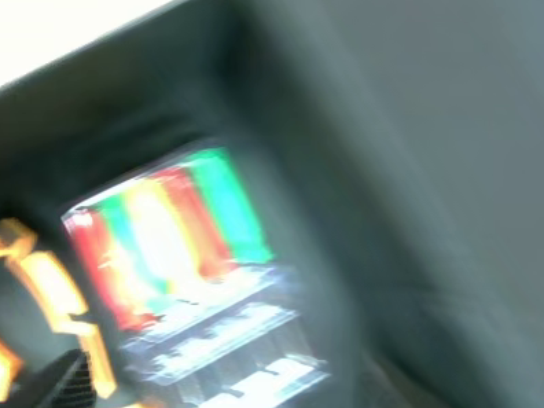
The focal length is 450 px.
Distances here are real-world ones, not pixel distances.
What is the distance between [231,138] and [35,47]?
0.326 feet

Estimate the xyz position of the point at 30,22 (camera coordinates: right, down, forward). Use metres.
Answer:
(-0.111, -0.084, 0.195)

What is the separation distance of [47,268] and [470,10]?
0.259 meters

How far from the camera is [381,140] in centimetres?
23.6

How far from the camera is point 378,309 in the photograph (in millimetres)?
190

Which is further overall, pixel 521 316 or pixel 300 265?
pixel 521 316

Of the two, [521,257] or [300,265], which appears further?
[521,257]

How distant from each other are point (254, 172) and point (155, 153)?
0.047 metres

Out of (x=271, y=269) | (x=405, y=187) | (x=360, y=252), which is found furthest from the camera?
(x=405, y=187)

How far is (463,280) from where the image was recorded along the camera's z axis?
0.779ft

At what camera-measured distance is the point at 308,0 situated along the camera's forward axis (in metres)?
0.235

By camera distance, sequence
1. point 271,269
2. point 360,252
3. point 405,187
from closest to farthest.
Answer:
point 360,252 → point 271,269 → point 405,187

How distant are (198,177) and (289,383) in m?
0.102

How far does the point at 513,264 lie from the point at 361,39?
0.467 ft

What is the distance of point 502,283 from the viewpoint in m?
0.243

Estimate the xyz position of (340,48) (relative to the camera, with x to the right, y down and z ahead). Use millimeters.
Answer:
(35, -80, 237)

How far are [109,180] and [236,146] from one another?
0.060 metres

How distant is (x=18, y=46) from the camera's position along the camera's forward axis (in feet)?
0.632

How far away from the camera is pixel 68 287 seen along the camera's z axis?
18.1 cm

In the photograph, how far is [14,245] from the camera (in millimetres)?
178

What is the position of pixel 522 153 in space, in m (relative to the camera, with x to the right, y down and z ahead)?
(0.136, -0.028, 0.258)

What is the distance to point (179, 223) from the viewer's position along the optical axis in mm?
195

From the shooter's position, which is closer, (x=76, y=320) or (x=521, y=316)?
(x=76, y=320)
